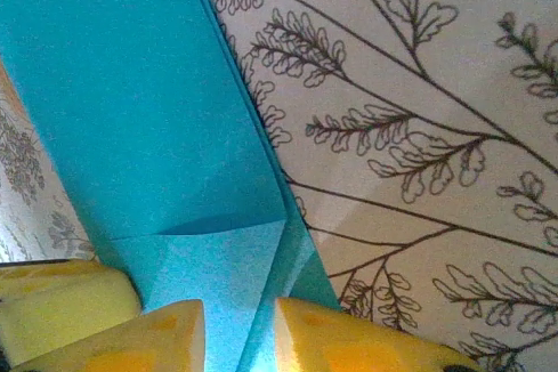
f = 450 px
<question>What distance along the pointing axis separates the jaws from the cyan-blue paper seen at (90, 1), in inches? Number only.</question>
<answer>1.5</answer>
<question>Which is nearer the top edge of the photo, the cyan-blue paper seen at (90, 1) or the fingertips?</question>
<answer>the cyan-blue paper seen at (90, 1)</answer>
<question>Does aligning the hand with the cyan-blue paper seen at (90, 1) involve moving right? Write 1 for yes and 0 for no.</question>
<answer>0</answer>
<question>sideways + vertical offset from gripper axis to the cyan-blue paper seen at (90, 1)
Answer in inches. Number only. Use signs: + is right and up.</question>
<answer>(-1.3, 2.3)</answer>
